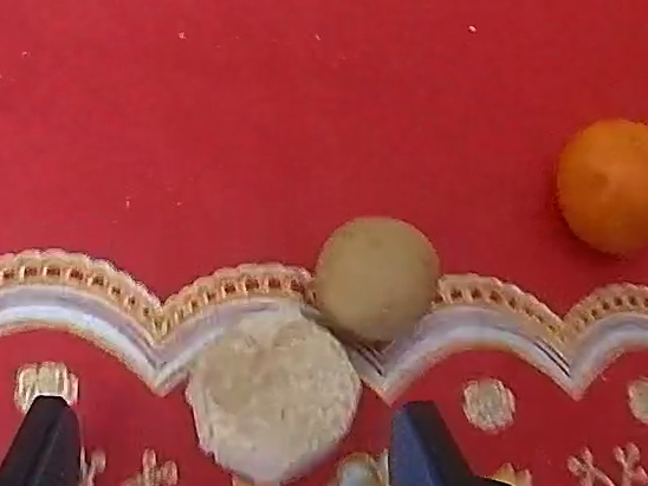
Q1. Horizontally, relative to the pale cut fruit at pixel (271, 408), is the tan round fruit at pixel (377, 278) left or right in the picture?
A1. right

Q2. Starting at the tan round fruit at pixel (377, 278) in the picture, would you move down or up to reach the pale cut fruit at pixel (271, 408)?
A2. down

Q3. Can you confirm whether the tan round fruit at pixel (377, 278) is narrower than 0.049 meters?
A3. yes

